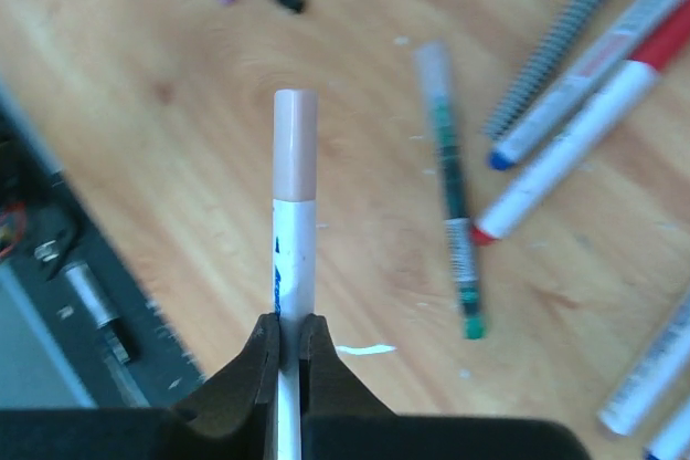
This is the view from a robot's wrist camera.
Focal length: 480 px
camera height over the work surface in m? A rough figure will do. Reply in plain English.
It's 0.24 meters up.
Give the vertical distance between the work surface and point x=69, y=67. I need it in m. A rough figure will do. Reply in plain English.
It's 0.00 meters up.
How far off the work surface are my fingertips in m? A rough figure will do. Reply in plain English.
The tips are 0.11 meters up.
